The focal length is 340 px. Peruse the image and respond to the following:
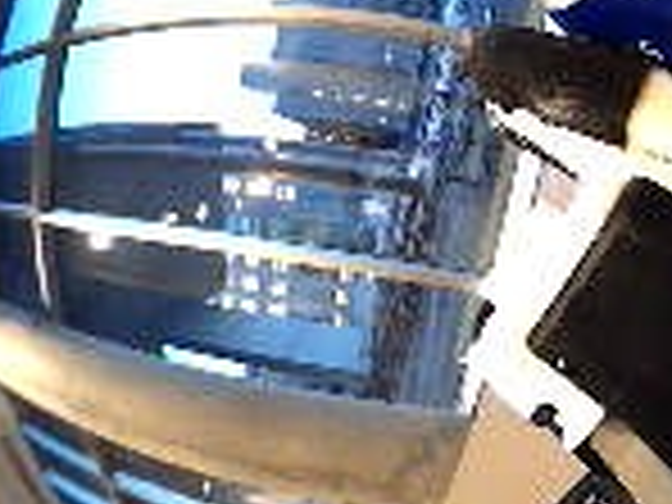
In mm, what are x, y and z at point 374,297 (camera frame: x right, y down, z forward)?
(448, 540, 4078)

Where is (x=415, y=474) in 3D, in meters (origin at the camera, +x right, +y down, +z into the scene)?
(0.336, 1.064, 1.413)

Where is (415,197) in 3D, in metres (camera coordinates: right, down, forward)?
(0.910, -0.652, 3.955)

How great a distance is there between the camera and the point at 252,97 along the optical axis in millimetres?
4075

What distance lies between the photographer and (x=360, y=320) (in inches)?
160.20

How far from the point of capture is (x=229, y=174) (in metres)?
4.053

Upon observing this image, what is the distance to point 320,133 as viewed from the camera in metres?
4.185

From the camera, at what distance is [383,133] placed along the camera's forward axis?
412.0cm

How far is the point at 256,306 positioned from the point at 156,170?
6.870 feet

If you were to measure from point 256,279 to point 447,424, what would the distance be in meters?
2.988

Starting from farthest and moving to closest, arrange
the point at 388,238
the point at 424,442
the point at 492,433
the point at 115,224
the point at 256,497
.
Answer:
the point at 388,238, the point at 256,497, the point at 115,224, the point at 424,442, the point at 492,433

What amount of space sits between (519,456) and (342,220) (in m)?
3.719

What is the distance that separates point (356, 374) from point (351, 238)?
5.288 ft

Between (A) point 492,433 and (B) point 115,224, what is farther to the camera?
(B) point 115,224

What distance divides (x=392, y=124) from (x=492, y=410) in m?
4.067

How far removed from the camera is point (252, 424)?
1581 mm

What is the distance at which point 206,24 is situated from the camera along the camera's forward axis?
72.24 inches

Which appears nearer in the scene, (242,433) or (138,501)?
(242,433)

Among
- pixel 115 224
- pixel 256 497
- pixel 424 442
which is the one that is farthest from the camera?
pixel 256 497

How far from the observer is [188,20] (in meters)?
1.791

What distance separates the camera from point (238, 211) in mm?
4116

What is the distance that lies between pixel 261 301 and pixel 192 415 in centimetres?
251.7
